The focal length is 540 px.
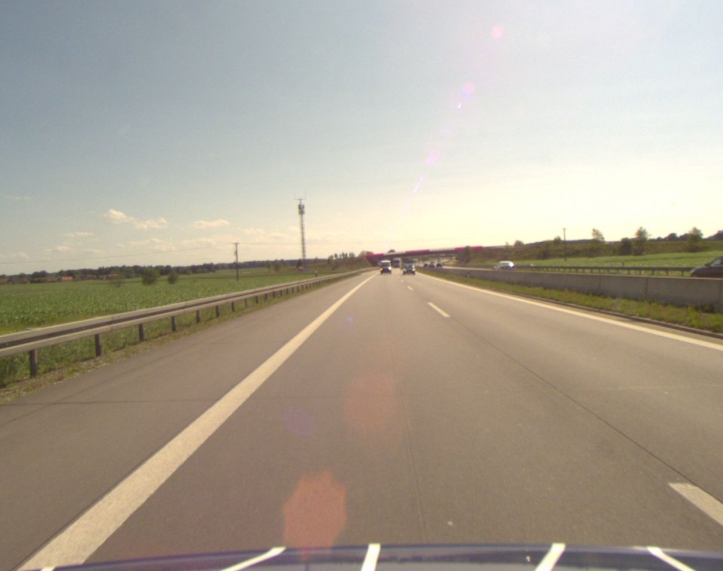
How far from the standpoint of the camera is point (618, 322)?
14.0 metres

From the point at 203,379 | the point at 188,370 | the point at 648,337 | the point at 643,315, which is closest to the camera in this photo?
the point at 203,379

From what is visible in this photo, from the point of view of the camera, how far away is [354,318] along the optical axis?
17121 mm

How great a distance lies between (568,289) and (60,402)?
65.4 feet

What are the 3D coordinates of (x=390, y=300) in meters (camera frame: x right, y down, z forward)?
(1.34, 0.67, 24.78)

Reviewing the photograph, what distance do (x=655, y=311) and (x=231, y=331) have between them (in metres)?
11.3

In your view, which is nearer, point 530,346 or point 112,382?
point 112,382

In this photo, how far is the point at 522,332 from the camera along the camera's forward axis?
490 inches

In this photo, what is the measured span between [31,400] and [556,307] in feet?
53.2

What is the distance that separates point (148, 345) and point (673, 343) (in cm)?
1117

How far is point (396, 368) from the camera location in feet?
28.7

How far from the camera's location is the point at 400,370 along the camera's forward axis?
28.3 ft

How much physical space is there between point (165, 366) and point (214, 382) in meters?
1.77

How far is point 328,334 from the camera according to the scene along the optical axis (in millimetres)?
13353

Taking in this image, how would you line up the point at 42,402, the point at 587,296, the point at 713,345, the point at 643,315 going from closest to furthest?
the point at 42,402
the point at 713,345
the point at 643,315
the point at 587,296

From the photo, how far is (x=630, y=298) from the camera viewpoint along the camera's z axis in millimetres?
16858

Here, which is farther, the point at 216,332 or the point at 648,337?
the point at 216,332

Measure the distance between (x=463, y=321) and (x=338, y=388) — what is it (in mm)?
8416

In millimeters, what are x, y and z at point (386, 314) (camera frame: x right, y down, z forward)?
(835, 945, 18056)

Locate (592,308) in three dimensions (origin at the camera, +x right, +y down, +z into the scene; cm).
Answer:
(725, 70, 1685)

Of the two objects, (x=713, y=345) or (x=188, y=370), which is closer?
(x=188, y=370)

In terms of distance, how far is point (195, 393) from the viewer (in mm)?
7569

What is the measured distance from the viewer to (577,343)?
1076 centimetres
